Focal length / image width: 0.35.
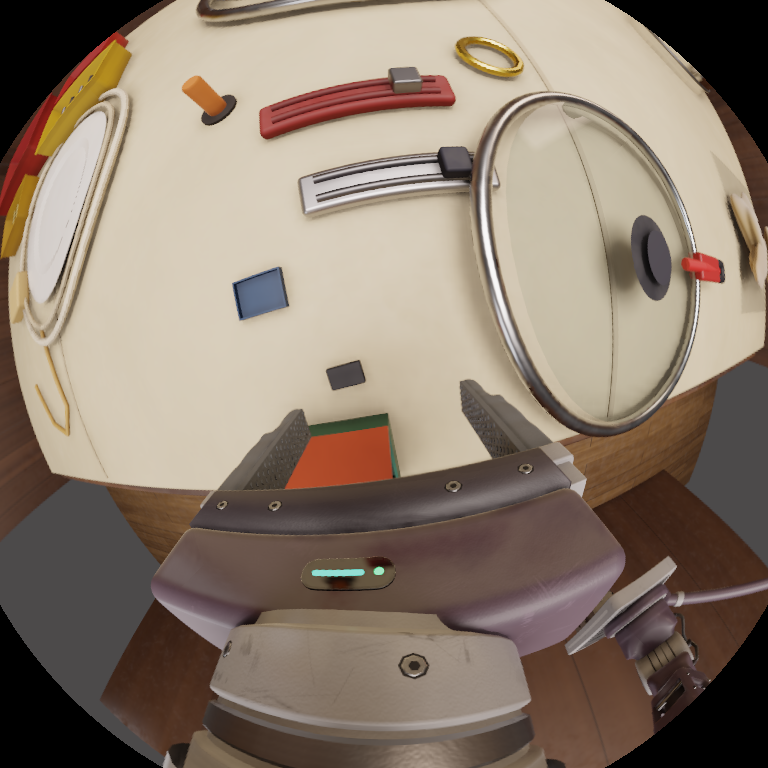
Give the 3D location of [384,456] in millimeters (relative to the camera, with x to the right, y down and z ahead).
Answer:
(0, 66, 238)

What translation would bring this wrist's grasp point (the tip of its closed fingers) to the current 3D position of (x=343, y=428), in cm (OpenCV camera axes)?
(-4.3, 3.0, 10.4)

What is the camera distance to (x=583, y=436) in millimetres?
374

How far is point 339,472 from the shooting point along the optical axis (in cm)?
23.2

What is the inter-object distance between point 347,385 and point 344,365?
0.074 feet

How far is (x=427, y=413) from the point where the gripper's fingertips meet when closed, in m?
0.135

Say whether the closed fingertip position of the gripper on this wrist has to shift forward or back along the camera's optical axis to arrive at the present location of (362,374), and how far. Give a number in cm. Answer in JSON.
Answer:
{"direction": "forward", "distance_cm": 10.3}

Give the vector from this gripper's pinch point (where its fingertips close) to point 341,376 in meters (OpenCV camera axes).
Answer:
(-0.045, -0.027, 0.104)

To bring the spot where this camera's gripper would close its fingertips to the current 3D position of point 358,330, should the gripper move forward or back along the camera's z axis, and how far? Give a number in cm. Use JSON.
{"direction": "forward", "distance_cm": 9.7}

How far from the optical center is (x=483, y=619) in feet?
0.096

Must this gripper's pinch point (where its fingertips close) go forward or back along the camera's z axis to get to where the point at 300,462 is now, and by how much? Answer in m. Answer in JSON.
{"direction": "forward", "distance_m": 0.063}

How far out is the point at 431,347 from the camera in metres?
0.286

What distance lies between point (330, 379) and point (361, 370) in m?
0.036

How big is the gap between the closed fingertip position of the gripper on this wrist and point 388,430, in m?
0.091

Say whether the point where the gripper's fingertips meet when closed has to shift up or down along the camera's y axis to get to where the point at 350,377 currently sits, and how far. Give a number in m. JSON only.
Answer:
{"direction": "up", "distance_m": 0.026}

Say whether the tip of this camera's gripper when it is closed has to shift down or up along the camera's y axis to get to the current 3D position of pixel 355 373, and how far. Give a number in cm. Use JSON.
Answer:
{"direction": "up", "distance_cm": 3.0}

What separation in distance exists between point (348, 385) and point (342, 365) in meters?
0.023

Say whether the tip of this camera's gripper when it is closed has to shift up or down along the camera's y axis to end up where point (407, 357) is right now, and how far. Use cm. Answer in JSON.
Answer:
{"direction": "up", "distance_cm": 4.8}

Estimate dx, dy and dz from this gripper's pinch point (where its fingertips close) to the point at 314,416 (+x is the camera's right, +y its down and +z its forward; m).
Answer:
(-0.082, 0.020, 0.127)

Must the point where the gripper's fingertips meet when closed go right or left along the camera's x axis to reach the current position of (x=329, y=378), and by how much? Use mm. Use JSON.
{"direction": "left", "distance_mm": 59}
